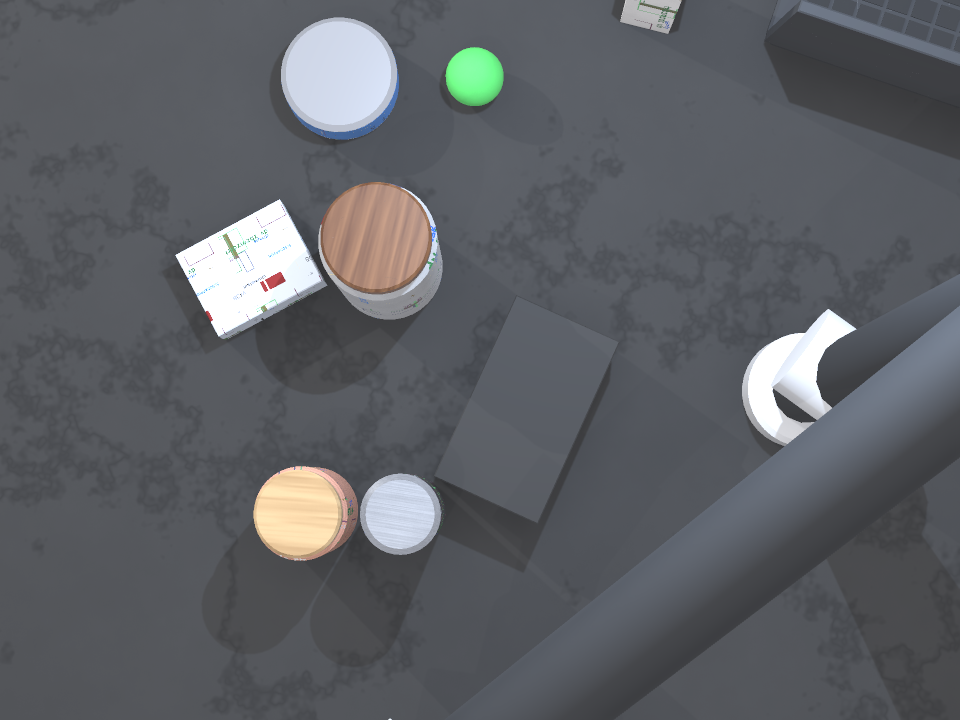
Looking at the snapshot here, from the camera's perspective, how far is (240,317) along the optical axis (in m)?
1.16

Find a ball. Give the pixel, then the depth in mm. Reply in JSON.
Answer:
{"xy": [474, 76], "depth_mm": 1163}

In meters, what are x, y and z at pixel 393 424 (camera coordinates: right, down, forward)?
(-0.064, 0.048, 1.187)

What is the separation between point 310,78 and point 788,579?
0.63 m

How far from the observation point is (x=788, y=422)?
1151mm

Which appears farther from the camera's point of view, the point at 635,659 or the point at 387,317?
the point at 387,317

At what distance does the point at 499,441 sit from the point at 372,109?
260mm

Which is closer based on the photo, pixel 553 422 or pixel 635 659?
pixel 635 659

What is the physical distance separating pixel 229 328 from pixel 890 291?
487 millimetres

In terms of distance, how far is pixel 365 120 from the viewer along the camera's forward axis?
1170 millimetres

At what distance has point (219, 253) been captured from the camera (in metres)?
1.17

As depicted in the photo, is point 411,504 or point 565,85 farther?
point 565,85

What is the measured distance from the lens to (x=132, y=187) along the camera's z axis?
3.941 feet

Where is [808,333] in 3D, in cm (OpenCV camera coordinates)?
(21.4, -1.7, 104.6)

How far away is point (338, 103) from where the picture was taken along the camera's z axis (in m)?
1.17

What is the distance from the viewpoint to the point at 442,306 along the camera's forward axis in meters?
1.19

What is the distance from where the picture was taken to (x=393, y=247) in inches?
41.03

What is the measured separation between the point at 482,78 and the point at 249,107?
0.18m
